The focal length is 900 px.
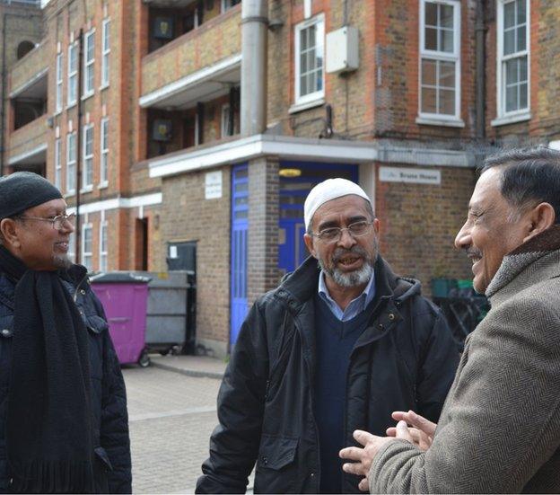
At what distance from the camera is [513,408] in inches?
71.1

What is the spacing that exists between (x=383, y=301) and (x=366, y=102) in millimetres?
12749

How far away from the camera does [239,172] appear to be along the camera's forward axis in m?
16.6

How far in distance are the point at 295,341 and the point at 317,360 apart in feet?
0.37

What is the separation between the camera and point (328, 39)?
53.6 feet

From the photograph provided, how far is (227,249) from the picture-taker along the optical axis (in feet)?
55.9

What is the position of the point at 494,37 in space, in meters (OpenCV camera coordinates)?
(3.92, -3.83, 16.36)

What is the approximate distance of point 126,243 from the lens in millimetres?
26812

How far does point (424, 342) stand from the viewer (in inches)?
138

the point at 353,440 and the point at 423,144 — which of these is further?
the point at 423,144

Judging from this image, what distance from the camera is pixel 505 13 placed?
16234 millimetres

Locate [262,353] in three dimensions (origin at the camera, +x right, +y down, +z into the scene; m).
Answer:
(-0.07, 0.42, 3.59)

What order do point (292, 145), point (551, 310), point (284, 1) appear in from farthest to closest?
1. point (284, 1)
2. point (292, 145)
3. point (551, 310)

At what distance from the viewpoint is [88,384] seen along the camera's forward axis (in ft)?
11.9

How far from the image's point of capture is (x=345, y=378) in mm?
3408

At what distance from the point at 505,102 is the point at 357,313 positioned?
13507mm

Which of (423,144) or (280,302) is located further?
(423,144)

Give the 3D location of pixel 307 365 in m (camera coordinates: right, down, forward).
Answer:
(0.10, 0.45, 3.43)

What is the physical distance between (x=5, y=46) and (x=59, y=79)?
1086 centimetres

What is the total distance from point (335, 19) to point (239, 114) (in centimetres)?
726

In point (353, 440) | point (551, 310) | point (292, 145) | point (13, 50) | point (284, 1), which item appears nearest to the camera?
point (551, 310)

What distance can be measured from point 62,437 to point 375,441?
157 centimetres

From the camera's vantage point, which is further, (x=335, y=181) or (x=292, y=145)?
(x=292, y=145)
